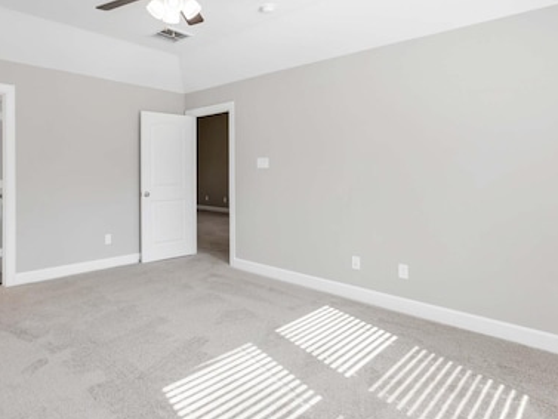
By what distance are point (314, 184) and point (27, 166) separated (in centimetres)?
306

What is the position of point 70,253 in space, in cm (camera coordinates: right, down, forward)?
(-242, 52, 409)

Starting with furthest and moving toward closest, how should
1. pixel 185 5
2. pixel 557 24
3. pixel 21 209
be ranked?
pixel 21 209 → pixel 557 24 → pixel 185 5

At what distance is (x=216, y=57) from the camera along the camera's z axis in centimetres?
429

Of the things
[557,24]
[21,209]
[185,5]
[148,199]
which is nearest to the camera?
[185,5]

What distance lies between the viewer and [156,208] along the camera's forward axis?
4847mm

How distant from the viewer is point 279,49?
3.91 m

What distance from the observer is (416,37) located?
3.34 m

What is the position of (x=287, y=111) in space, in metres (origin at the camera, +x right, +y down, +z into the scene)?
(0.07, -1.09, 4.19)

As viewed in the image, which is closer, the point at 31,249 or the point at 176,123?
the point at 31,249

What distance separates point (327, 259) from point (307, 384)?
179cm

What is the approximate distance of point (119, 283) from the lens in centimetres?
390

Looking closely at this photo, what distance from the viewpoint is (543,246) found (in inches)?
120

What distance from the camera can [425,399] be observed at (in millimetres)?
2335

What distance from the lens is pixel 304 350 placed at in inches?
110

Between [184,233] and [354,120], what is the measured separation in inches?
110

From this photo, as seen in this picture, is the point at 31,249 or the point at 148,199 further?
the point at 148,199

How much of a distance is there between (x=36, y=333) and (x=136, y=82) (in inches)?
125

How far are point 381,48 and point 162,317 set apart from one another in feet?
9.97

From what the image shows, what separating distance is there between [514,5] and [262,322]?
296 centimetres

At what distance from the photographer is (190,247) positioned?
17.5ft

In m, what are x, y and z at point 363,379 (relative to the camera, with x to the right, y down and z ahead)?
(0.46, 0.98, 2.48)

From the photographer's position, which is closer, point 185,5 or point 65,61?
point 185,5
